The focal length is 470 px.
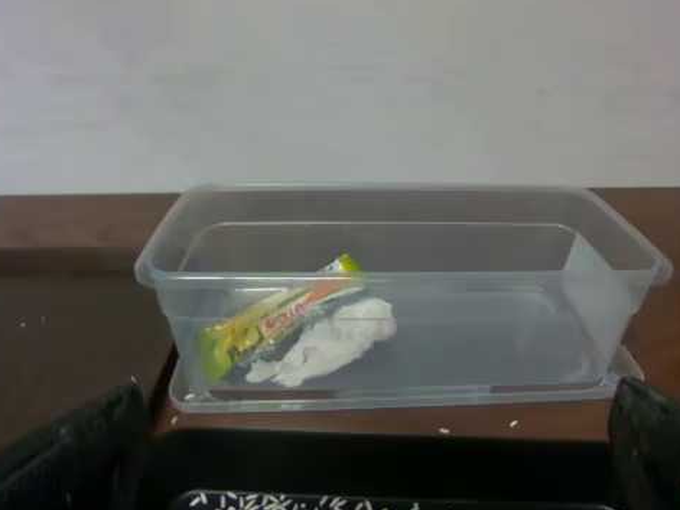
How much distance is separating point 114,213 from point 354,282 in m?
0.414

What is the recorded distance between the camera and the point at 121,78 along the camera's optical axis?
544 mm

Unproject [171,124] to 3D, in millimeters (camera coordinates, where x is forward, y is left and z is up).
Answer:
(572, 201, 156)

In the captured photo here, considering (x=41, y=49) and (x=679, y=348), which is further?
(x=41, y=49)

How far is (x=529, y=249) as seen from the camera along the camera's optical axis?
388 mm

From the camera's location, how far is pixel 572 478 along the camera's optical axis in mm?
245

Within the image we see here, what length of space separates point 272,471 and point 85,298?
25.1cm

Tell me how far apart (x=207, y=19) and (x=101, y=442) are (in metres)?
0.529

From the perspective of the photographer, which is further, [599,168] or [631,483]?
[599,168]

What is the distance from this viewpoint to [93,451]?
81mm

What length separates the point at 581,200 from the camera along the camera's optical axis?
0.356 metres

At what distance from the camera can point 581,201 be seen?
1.168 feet

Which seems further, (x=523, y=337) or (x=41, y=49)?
(x=41, y=49)

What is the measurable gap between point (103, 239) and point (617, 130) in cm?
63.6

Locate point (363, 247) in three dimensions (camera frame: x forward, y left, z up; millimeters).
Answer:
(388, -20, 6)

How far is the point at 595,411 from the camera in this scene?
0.302 metres

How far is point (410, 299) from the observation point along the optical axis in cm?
27.4

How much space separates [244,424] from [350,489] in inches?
3.16

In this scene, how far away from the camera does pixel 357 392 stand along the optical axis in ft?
1.036

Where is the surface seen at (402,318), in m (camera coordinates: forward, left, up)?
(0.284, -0.038, -0.039)

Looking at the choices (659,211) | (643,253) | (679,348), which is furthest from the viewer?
(659,211)

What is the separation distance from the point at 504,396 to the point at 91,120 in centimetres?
54.1

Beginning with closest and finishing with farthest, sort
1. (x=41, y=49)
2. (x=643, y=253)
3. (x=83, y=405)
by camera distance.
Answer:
1. (x=643, y=253)
2. (x=83, y=405)
3. (x=41, y=49)
